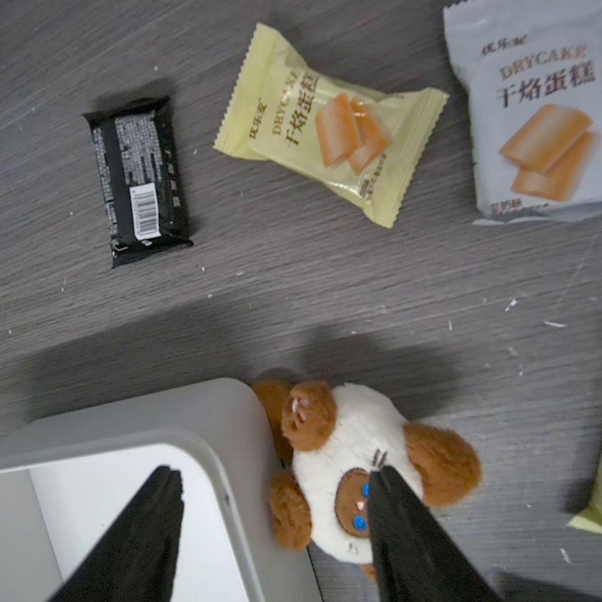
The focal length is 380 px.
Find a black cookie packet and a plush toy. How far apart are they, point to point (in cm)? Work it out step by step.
Black cookie packet: pixel (131, 130), depth ≈ 19.5 cm
Plush toy: pixel (343, 432), depth ≈ 15.7 cm
Gap across the image ≈ 16.7 cm
Depth gap = 19.5 - 15.7 = 3.8 cm
Total distance = √(gap across the image² + depth gap²) = √(16.7² + 3.8²) = 17.1 cm
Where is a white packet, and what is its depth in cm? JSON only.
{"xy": [526, 34], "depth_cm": 14.1}
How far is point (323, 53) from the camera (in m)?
0.175
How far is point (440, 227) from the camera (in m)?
0.168
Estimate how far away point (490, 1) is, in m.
0.145
